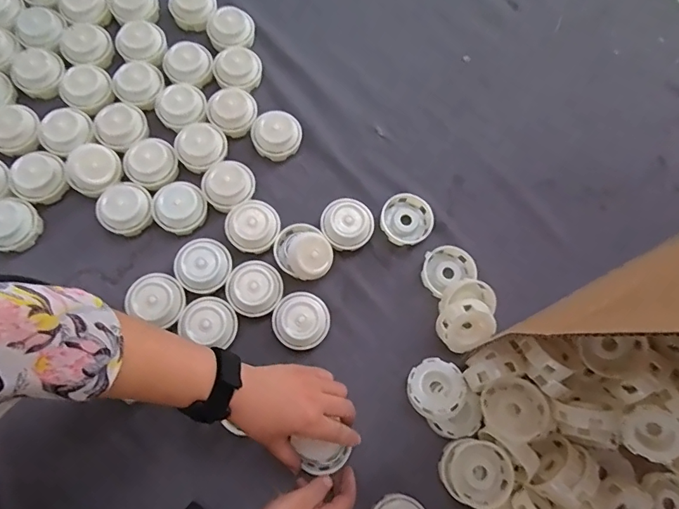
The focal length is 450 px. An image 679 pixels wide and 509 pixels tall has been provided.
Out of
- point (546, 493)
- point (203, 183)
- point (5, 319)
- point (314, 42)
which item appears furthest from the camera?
point (314, 42)

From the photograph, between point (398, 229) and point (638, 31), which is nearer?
point (398, 229)

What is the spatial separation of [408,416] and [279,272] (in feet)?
0.75

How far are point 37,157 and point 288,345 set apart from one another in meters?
0.41

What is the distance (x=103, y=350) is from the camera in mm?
321

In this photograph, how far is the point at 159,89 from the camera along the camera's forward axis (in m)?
0.63

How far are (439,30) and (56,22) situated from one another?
608mm

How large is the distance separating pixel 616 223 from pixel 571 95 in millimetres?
214

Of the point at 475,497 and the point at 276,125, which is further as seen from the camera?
the point at 276,125

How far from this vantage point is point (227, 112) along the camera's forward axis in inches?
24.14

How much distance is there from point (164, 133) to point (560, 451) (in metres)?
0.66

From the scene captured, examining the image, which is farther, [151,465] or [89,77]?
[89,77]

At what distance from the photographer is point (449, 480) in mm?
495

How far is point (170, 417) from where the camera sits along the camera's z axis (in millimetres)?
484

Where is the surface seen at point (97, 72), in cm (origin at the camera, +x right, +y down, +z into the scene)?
(-35.7, -26.9, 65.0)

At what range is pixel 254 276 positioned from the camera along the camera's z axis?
1.724 ft

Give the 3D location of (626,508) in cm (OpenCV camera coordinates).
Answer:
(31.1, 27.7, 49.7)

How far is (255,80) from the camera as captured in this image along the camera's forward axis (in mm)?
656

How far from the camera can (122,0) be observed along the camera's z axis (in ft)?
2.30

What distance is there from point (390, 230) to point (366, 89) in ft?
0.81

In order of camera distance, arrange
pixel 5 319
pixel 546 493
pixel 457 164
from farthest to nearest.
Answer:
1. pixel 457 164
2. pixel 546 493
3. pixel 5 319

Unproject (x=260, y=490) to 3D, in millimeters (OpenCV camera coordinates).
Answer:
(-84, 250, 472)

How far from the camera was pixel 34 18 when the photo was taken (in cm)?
68.7
